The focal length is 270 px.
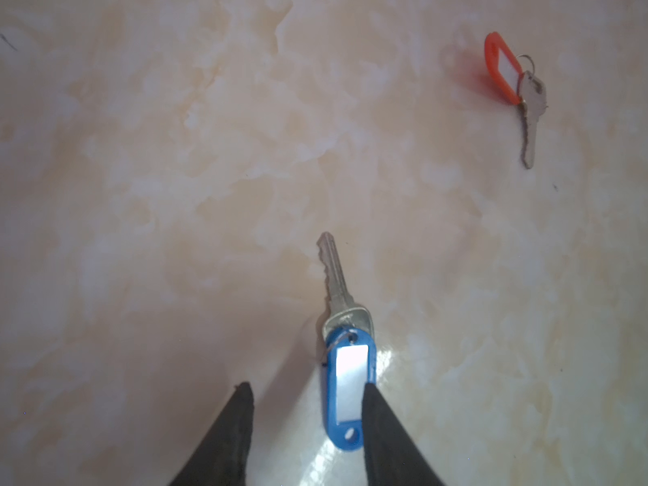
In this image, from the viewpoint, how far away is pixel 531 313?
0.524ft

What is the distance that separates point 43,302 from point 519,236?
0.731ft

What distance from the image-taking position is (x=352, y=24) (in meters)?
0.140

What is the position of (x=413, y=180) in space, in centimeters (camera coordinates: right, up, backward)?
(4.5, 3.0, -14.3)

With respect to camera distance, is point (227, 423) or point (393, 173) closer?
point (227, 423)

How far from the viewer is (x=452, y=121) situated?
155 millimetres

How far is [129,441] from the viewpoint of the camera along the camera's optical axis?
94 mm

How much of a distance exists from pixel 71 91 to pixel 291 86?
88 mm

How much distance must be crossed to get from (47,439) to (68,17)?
0.146 metres

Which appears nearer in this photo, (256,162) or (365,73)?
(256,162)

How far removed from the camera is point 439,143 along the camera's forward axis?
151 millimetres

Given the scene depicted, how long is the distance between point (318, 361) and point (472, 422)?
3.39 inches

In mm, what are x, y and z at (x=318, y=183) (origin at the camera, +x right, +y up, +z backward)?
(-3, 26, -126)

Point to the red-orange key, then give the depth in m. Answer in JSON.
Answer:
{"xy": [501, 69], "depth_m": 0.152}

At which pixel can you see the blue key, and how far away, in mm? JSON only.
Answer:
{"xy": [349, 391], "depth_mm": 117}

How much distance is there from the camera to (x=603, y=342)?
17.5cm

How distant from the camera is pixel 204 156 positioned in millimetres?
111

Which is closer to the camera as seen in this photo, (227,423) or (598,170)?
(227,423)

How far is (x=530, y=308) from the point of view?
160 mm
